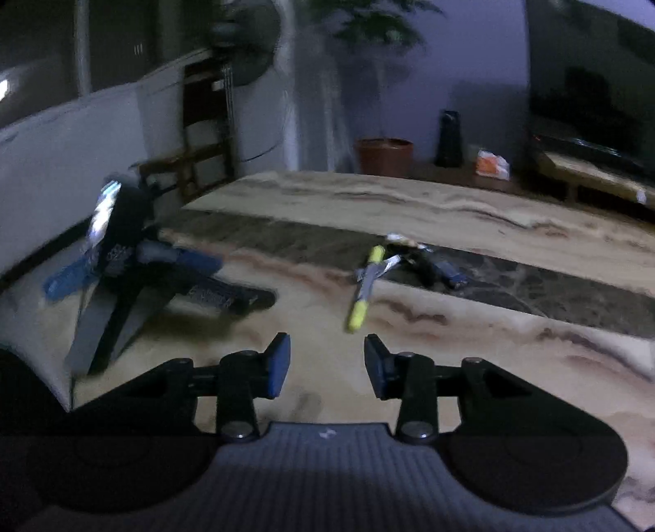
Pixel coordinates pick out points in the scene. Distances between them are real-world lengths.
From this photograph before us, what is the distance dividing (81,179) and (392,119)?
216.5cm

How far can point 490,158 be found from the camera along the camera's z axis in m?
1.05

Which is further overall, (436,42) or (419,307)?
(436,42)

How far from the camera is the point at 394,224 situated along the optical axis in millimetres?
448

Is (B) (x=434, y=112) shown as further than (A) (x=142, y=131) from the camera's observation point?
No

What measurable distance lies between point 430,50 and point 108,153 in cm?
227.7

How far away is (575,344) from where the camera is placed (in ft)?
0.70

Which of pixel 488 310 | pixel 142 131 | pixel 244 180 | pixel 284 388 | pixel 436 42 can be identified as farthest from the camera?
pixel 142 131

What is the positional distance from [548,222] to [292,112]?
44.97 inches

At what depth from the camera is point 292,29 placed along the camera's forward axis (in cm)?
105.4

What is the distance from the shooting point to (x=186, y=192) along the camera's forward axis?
128.0 cm

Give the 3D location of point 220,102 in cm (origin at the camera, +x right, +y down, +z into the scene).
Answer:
(-42.3, -64.8, 103.9)

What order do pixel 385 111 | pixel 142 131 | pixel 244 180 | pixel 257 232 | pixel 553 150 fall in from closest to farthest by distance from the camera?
pixel 257 232
pixel 244 180
pixel 553 150
pixel 385 111
pixel 142 131

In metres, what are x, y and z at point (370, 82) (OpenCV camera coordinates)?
(0.219, -0.946, 1.374)

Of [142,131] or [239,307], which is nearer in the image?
[239,307]

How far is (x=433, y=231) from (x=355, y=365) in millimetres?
260

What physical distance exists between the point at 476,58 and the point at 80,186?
2619mm

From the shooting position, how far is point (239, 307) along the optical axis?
0.776 feet

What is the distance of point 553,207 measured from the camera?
490 mm

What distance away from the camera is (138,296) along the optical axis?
0.23 meters

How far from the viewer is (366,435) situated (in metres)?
0.05

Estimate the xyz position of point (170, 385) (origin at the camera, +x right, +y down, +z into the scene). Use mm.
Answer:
(-41, 31, 69)

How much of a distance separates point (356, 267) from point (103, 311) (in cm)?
27.2
